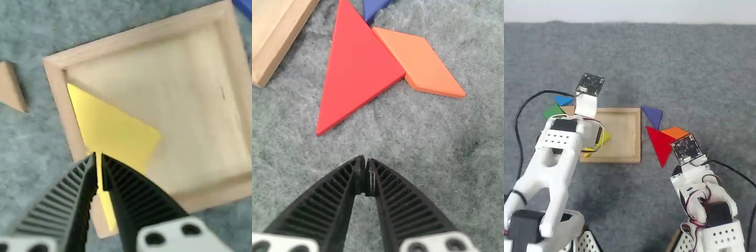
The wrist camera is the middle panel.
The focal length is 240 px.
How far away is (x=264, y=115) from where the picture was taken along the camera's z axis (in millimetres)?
145

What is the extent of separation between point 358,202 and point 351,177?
1.50 inches

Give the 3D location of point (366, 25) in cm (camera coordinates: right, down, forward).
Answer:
(-0.7, -6.5, 15.6)

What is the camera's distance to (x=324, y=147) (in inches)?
5.77

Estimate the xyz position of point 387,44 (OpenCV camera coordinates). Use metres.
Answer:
(0.006, -0.053, 0.155)

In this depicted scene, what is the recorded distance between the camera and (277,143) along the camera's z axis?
0.143m

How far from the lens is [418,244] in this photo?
0.072 metres

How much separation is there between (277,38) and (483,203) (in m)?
0.164

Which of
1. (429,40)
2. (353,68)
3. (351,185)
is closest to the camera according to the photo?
(351,185)

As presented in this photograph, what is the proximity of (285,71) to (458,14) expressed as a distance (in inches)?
5.15

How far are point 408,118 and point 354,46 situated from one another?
0.187 feet

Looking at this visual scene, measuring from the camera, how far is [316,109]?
150 millimetres

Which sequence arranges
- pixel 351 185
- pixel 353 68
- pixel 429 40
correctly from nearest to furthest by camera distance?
1. pixel 351 185
2. pixel 353 68
3. pixel 429 40

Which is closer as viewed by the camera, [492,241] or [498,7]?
[492,241]

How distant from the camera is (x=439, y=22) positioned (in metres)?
0.174

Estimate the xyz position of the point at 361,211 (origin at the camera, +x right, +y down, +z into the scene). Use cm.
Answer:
(-1.0, 5.1, 14.2)

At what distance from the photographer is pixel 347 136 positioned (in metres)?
0.149

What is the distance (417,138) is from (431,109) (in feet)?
0.073

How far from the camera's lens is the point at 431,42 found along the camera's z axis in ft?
0.557

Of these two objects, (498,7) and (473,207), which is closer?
(473,207)

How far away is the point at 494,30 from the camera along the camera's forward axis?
17.9 centimetres

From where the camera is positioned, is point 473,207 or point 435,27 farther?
point 435,27

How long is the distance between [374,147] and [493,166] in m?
0.080
